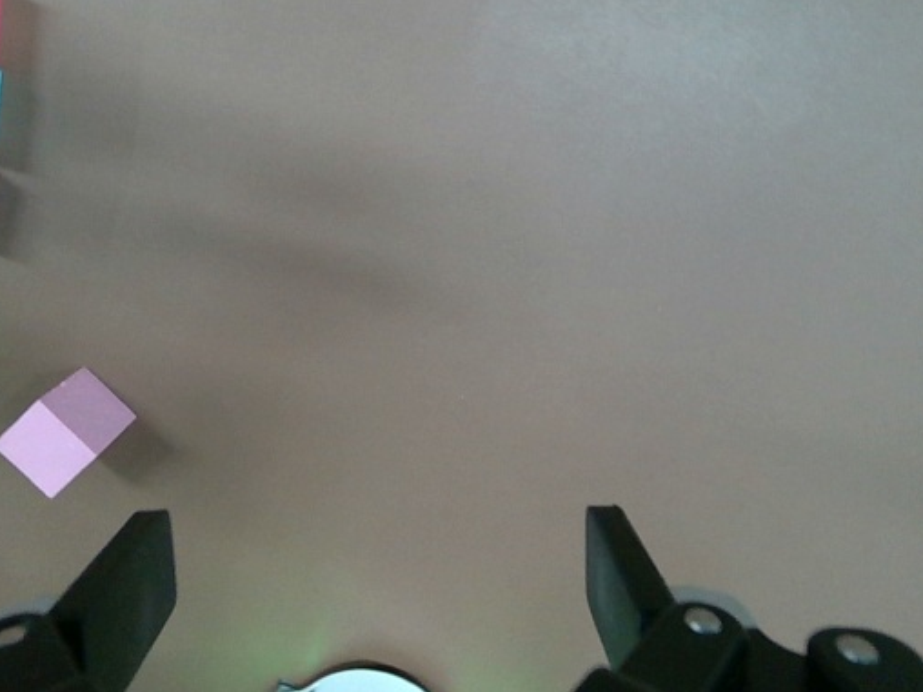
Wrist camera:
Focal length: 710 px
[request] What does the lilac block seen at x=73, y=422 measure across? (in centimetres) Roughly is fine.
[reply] 6 cm
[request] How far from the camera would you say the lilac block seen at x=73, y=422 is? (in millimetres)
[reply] 523 mm
